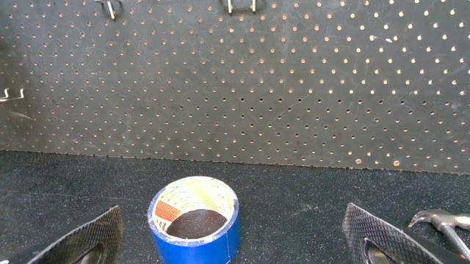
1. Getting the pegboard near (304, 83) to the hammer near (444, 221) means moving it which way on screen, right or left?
Right.
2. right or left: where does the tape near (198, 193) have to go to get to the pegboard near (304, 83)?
Right.
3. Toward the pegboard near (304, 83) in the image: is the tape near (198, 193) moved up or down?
Up.
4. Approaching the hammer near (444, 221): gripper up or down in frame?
Down.
